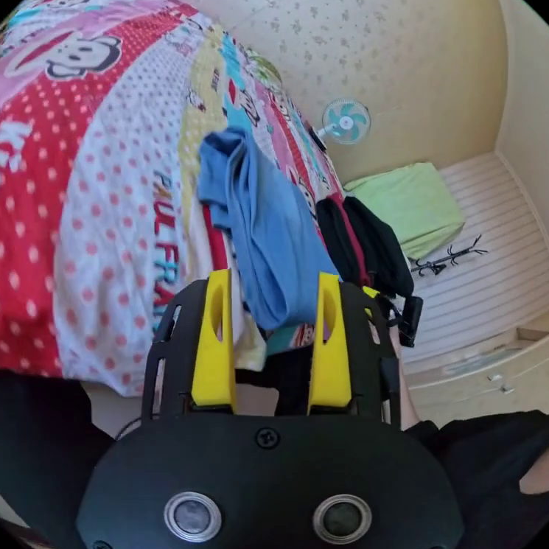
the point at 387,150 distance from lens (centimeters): 174
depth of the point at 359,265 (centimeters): 61
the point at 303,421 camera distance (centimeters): 5
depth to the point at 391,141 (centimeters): 163
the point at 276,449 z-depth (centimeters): 4
